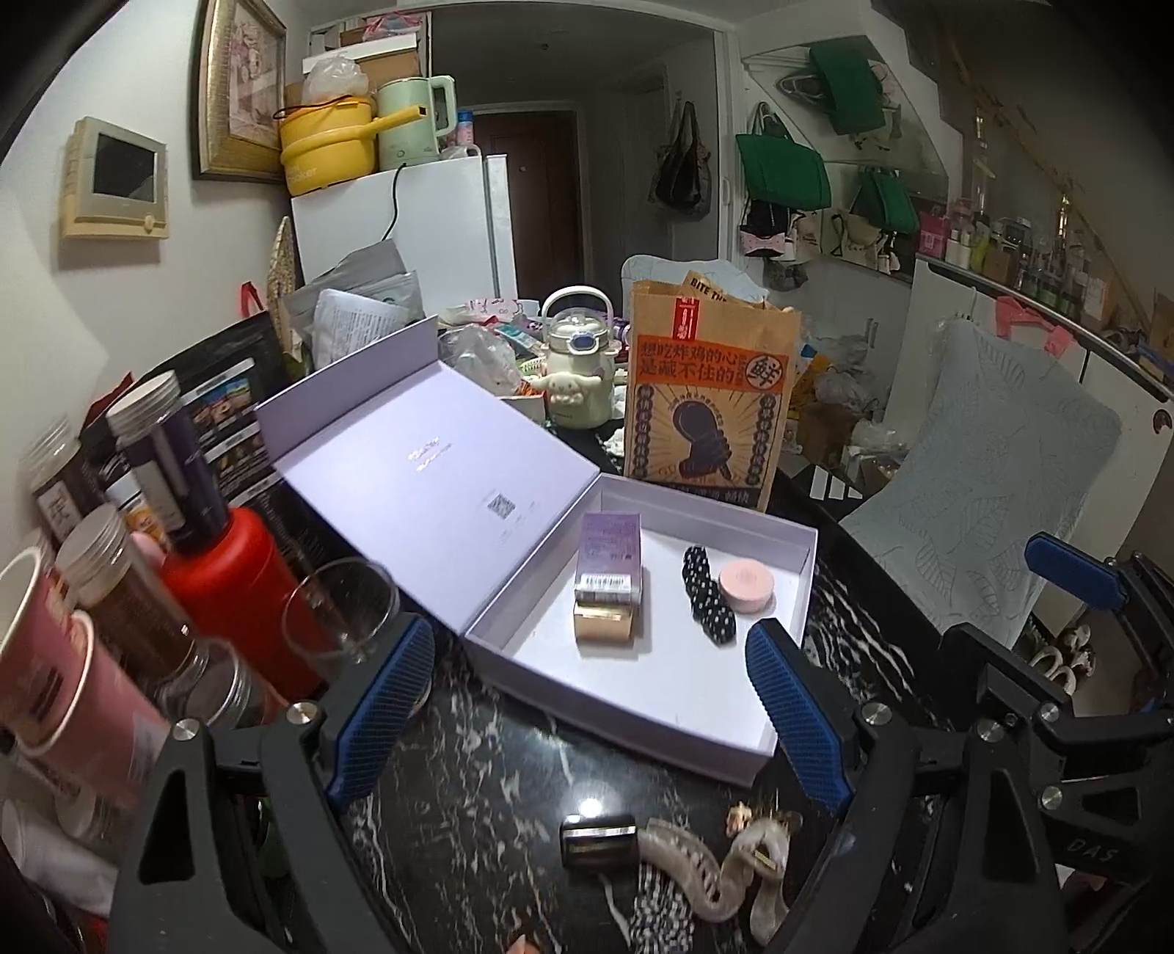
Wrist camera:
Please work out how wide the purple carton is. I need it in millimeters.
Something like 49mm.
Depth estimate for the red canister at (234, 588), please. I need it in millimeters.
232mm.
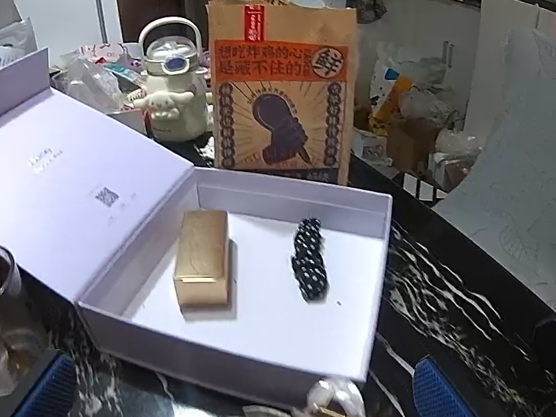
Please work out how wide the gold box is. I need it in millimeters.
Something like 47mm.
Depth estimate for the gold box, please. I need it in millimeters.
361mm.
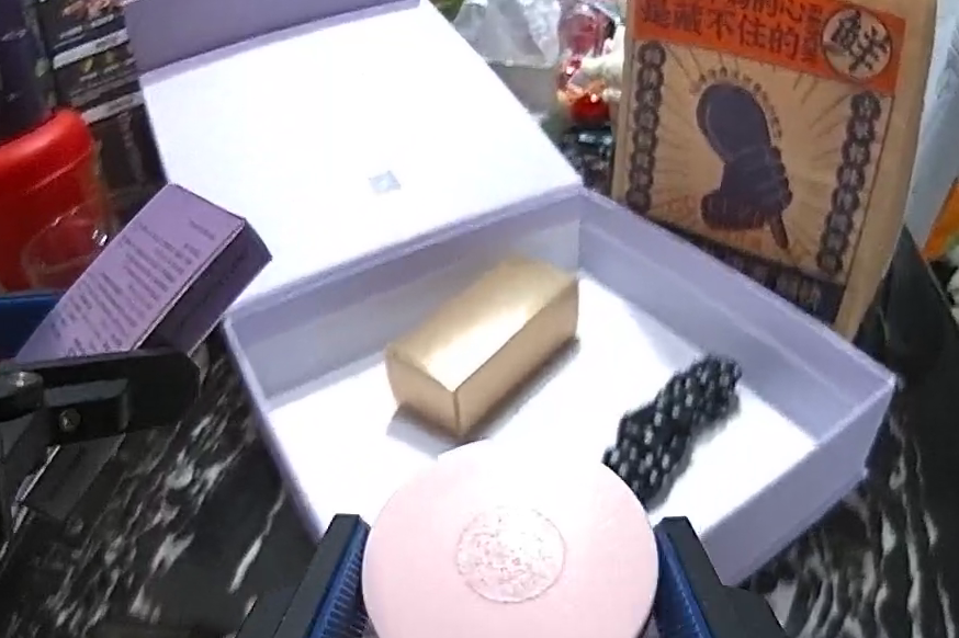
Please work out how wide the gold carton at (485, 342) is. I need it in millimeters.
Something like 54mm.
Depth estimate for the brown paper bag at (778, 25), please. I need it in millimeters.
271mm.
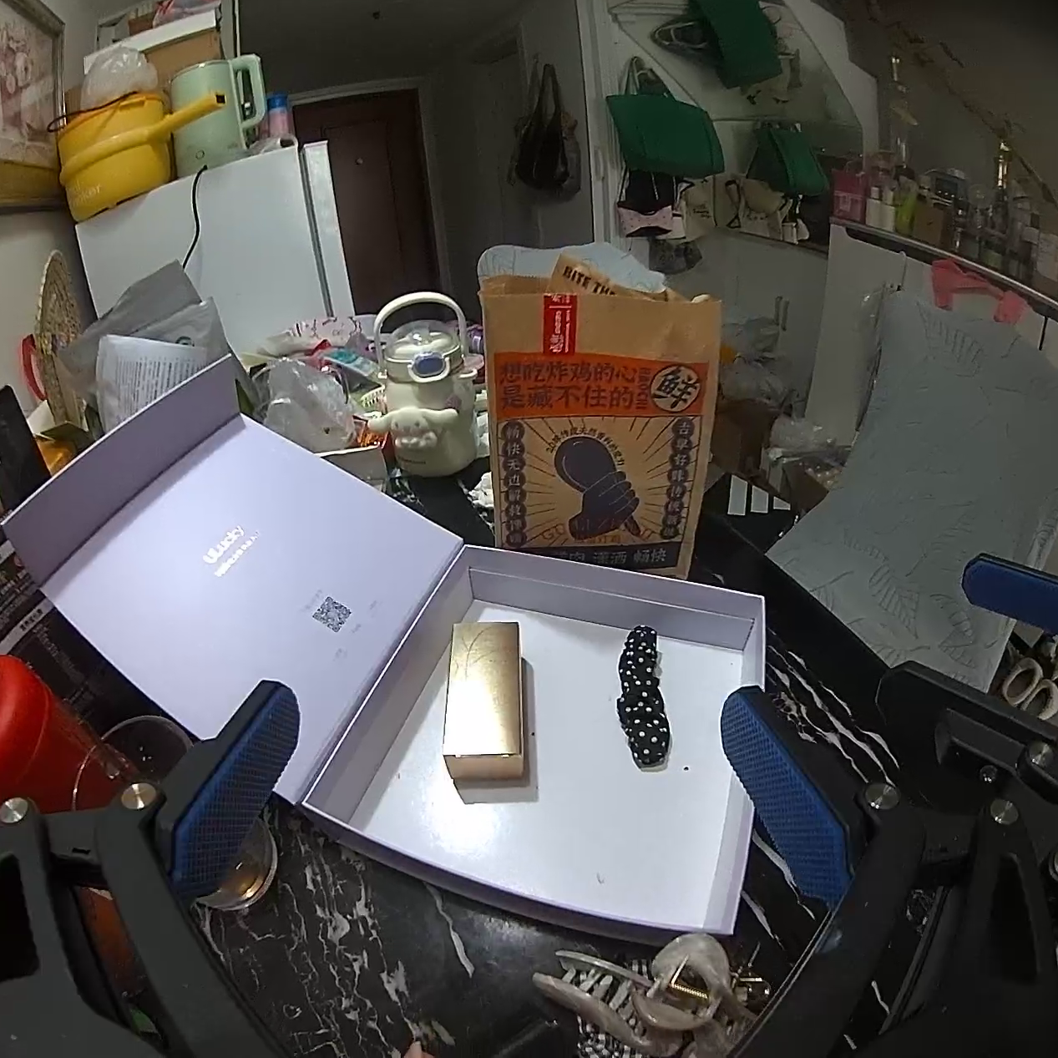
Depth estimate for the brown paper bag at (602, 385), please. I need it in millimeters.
306mm.
